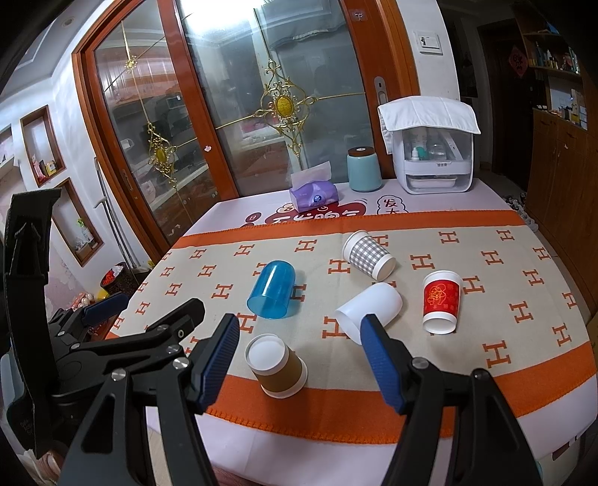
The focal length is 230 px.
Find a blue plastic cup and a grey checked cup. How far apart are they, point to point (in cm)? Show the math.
Blue plastic cup: pixel (271, 289), depth ≈ 38.3 cm
Grey checked cup: pixel (368, 255), depth ≈ 39.6 cm
Gap across the image ≈ 18.0 cm
Depth gap = 39.6 - 38.3 = 1.3 cm
Straight-line distance = √(gap across the image² + depth gap²) = √(18.0² + 1.3²) = 18.0 cm
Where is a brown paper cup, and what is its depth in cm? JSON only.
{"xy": [276, 365], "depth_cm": 24.4}
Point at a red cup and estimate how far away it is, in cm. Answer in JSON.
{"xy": [441, 301], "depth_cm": 27.6}
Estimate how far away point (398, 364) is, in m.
0.071
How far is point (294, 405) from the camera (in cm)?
27.1
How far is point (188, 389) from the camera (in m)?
0.066
